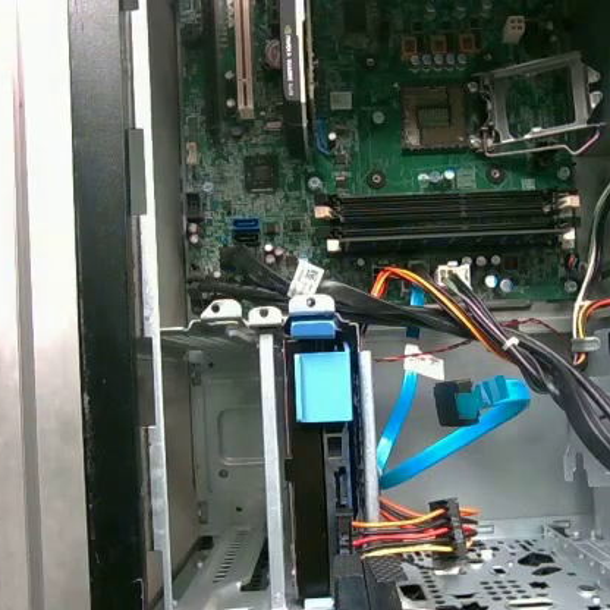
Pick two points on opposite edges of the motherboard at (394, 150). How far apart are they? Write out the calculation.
Real size ≈ 23.9 cm
Opposite edges: (184, 150), (569, 150)
Size in pixels = 569 − 184 = 385 px
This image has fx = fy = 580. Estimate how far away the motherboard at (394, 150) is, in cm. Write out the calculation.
Distance from the camera = focal length × real size ÷ size in pixels = 580 × 23.9 ÷ 385 = 36.0 cm
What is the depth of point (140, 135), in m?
0.21
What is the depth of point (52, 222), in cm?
38.0
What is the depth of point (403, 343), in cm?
31.6
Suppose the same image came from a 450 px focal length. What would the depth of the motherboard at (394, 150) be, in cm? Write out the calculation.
Distance from the camera = focal length × real size ÷ size in pixels = 450 × 23.9 ÷ 385 = 27.9 cm
